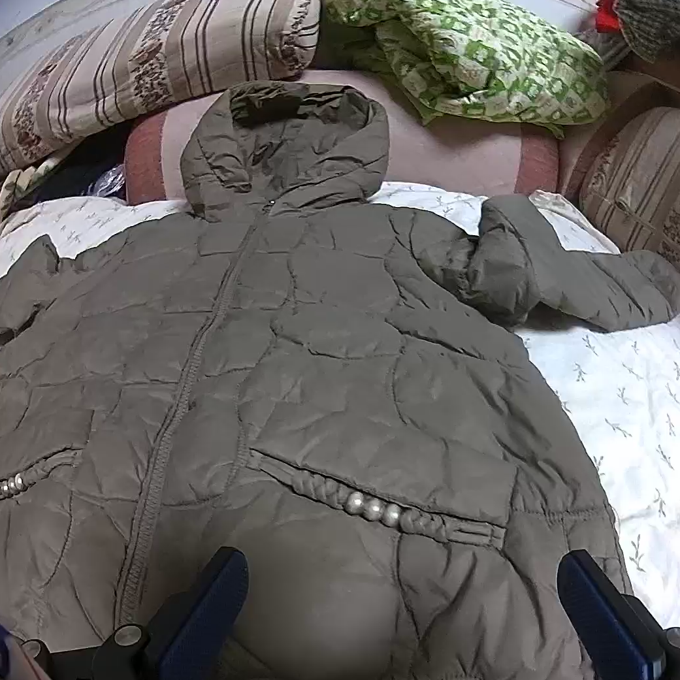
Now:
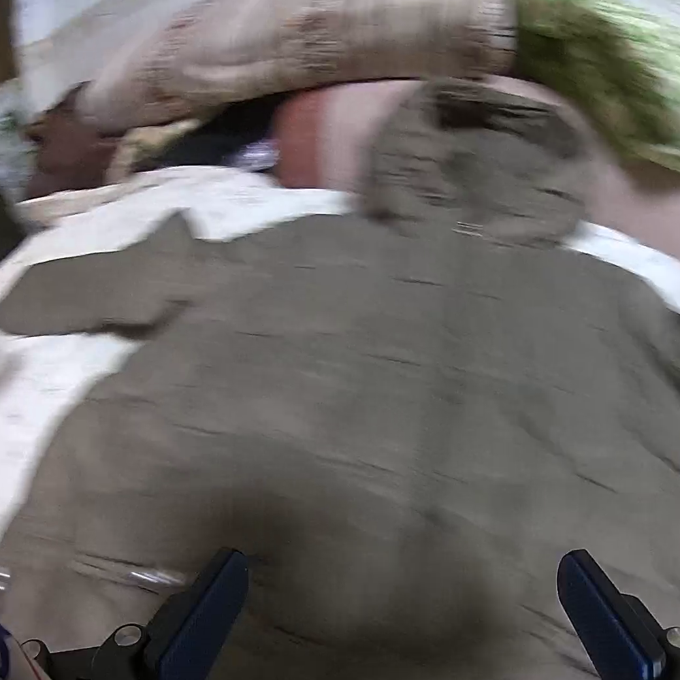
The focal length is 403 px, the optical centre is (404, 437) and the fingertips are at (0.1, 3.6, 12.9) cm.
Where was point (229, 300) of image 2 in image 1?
[74, 296]
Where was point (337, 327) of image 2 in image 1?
[148, 298]
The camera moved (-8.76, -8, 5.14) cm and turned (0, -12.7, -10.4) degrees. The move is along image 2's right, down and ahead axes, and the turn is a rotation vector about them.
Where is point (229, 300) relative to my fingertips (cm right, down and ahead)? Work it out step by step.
Same point in image 1: (74, 296)
Lens distortion: too large to triangulate
Depth ≈ 29.6 cm
Right of the camera ≈ -14.4 cm
Down from the camera ≈ -11.2 cm
Offset = (right, down, depth) - fingertips = (-14.4, -11.2, 29.6) - (0.1, 3.6, 12.9) = (-14.5, -14.8, 16.7) cm
Between the fingers? no
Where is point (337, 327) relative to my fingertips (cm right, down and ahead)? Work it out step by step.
Same point in image 1: (148, 298)
Lens distortion: too large to triangulate
Depth ≈ 28.6 cm
Right of the camera ≈ -4.9 cm
Down from the camera ≈ -8.1 cm
Offset = (right, down, depth) - fingertips = (-4.9, -8.1, 28.6) - (0.1, 3.6, 12.9) = (-5.0, -11.7, 15.7) cm
Between the fingers? no
